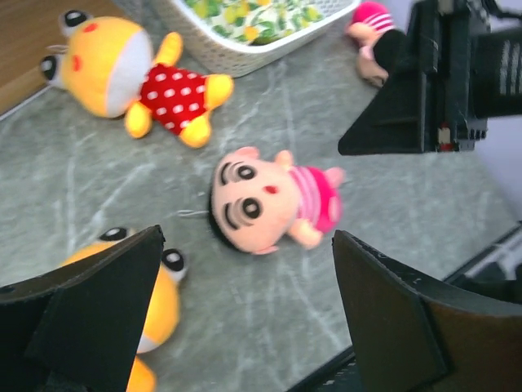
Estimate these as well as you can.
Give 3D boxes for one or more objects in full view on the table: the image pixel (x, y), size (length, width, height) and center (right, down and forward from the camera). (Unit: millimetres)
1. orange plush toy: [109, 64]; [202, 116, 87]; [-146, -137, 383] mm

